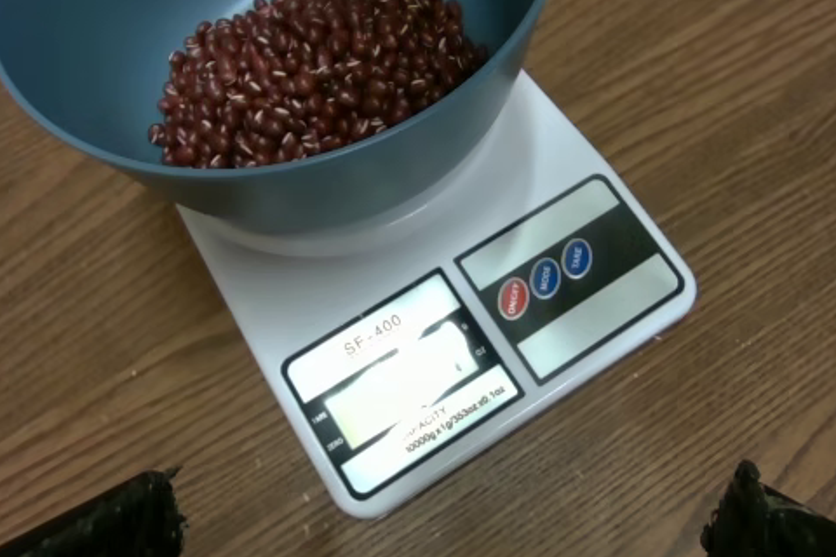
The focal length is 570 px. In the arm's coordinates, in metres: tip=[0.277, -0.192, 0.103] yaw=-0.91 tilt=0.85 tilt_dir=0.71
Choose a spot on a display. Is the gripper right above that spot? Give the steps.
Display: pixel (403, 380)
Going straight down, the gripper lands at: (471, 525)
Error right in the image ≈ -0.023 m
Error up in the image ≈ 0.047 m
Image right, in the arm's axes = (cos(yaw), sin(yaw)) = (cos(-0.91), sin(-0.91)) = (0.614, -0.790)
Image up, in the arm's axes = (-sin(yaw), cos(yaw)) = (0.790, 0.614)
Move = error right × image right + error up × image up = -0.023 × (0.614, -0.790) + 0.047 × (0.790, 0.614) = (0.023, 0.047) m
Goal = tip + move = (0.277, -0.192) + (0.023, 0.047) = (0.300, -0.145) m
Length of the move = √(0.023² + 0.047²) = 0.052 m
Lined up (within 0.02 m)? 0.052 ≥ 0.02, so no
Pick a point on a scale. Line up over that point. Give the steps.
Scale: pixel (429, 319)
Going straight down, the gripper lands at: (471, 525)
Error right in the image ≈ -0.014 m
Error up in the image ≈ 0.069 m
Image right, in the arm's axes = (cos(yaw), sin(yaw)) = (cos(-0.91), sin(-0.91)) = (0.614, -0.790)
Image up, in the arm's axes = (-sin(yaw), cos(yaw)) = (0.790, 0.614)
Move = error right × image right + error up × image up = -0.014 × (0.614, -0.790) + 0.069 × (0.790, 0.614) = (0.046, 0.053) m
Goal = tip + move = (0.277, -0.192) + (0.046, 0.053) = (0.323, -0.139) m
Length of the move = √(0.046² + 0.053²) = 0.070 m
Lined up to begin with (within 0.02 m)? 0.070 ≥ 0.02, so no
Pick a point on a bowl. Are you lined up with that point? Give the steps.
Bowl: pixel (80, 44)
Going straight down, the gripper lands at: (471, 525)
Error right in the image ≈ -0.127 m
Error up in the image ≈ 0.147 m
Image right, in the arm's axes = (cos(yaw), sin(yaw)) = (cos(-0.91), sin(-0.91)) = (0.614, -0.790)
Image up, in the arm's axes = (-sin(yaw), cos(yaw)) = (0.790, 0.614)
Move = error right × image right + error up × image up = -0.127 × (0.614, -0.790) + 0.147 × (0.790, 0.614) = (0.038, 0.191) m
Goal = tip + move = (0.277, -0.192) + (0.038, 0.191) = (0.315, -0.001) m
Length of the move = √(0.038² + 0.191²) = 0.195 m
Lined up (within 0.02 m)? 0.195 ≥ 0.02, so no
